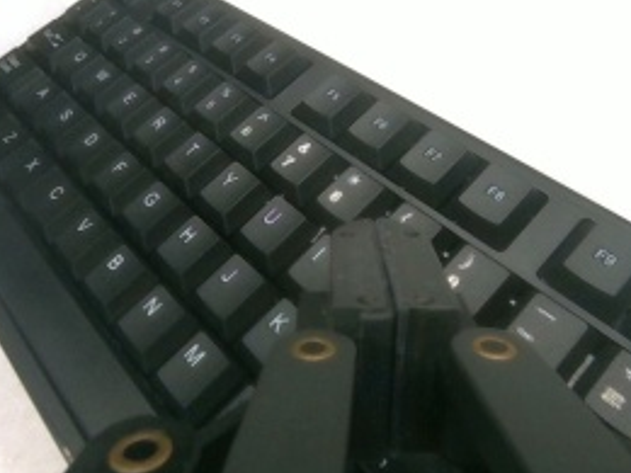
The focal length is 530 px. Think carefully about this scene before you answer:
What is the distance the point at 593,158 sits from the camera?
0.152 m

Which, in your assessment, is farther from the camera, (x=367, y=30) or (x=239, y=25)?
(x=367, y=30)

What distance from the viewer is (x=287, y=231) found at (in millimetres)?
135

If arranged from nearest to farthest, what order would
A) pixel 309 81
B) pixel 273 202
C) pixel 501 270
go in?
1. pixel 501 270
2. pixel 273 202
3. pixel 309 81

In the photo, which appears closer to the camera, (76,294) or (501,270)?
(501,270)

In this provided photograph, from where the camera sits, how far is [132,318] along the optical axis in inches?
5.25

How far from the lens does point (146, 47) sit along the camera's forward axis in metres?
0.190

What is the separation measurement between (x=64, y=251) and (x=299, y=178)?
0.070 meters

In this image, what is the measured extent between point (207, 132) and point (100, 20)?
8.1cm

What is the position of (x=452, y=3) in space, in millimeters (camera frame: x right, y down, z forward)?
(53, -90, 200)

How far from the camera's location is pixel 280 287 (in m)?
0.132

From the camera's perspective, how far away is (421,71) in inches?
7.28

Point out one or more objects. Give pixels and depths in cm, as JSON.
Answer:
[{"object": "keys", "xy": [175, 178], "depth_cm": 15.5}]

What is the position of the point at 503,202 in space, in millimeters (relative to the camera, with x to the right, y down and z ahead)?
(45, -8, 125)

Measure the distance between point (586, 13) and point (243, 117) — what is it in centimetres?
12.7

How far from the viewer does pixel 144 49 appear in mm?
191

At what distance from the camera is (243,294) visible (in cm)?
12.9
